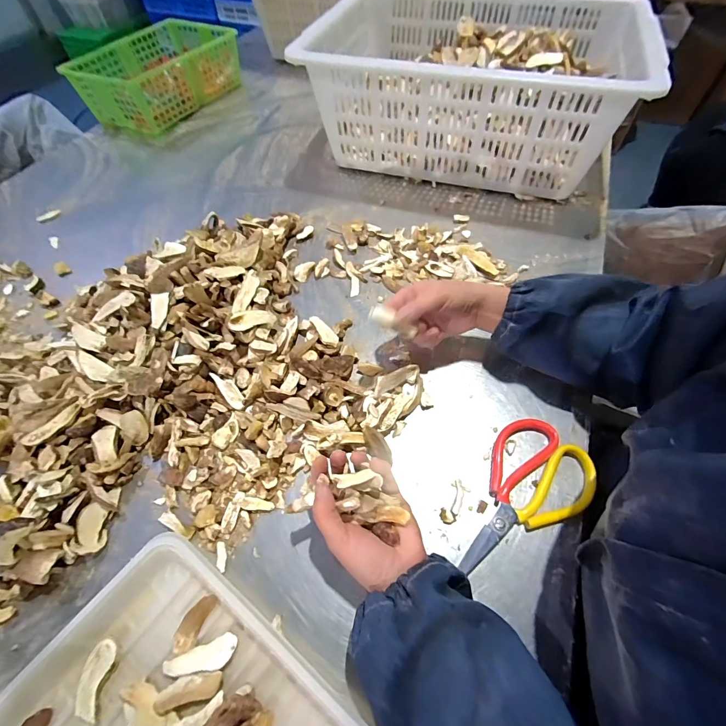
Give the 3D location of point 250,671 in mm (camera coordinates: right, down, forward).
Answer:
(-91, 252, 293)

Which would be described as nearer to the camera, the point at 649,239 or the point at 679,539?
the point at 679,539

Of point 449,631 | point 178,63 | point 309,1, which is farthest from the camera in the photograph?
point 309,1

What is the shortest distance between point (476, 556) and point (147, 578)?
0.300m

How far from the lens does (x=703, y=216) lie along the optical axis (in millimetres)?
699

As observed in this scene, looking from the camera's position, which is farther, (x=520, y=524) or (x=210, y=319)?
(x=210, y=319)

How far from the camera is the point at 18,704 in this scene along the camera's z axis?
27.6 cm

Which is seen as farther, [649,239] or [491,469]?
[649,239]

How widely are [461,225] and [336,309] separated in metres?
0.268

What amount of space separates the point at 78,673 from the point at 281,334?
370mm

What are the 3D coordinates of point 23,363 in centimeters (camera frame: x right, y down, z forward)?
(-43.5, 0.1, 47.2)

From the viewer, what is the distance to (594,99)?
48.2 centimetres

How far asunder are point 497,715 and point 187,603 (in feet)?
0.845

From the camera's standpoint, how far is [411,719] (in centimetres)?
23.7

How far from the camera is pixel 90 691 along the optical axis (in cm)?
28.4

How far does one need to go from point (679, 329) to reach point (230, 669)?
1.559ft

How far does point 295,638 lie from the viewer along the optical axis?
12.18 inches

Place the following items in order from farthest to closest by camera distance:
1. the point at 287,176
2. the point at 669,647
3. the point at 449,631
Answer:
1. the point at 287,176
2. the point at 449,631
3. the point at 669,647

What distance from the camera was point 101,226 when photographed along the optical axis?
64.5 centimetres

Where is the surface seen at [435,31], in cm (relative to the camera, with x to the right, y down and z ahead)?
(15.7, -71.2, 79.3)

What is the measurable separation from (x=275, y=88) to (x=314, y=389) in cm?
98.7

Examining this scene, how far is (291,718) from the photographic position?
0.910ft

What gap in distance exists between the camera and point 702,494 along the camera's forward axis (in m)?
0.192
